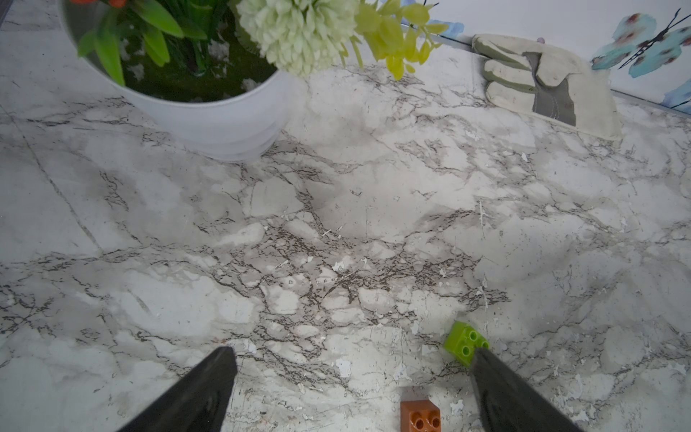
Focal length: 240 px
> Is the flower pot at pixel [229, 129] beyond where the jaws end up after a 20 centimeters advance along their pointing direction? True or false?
false
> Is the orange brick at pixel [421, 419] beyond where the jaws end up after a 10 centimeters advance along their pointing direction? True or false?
false
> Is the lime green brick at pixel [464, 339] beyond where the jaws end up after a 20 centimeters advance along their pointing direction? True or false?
false
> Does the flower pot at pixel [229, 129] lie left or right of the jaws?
left
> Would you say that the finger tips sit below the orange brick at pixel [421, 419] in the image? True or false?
false
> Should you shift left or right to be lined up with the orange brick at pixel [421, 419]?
right
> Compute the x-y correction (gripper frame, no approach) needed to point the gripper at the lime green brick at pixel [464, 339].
116 millimeters right and 122 millimeters down
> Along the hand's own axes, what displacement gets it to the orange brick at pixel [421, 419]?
64 millimeters right, 155 millimeters down and 54 millimeters forward
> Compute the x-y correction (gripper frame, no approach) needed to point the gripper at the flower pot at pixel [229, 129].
81 millimeters left and 65 millimeters up
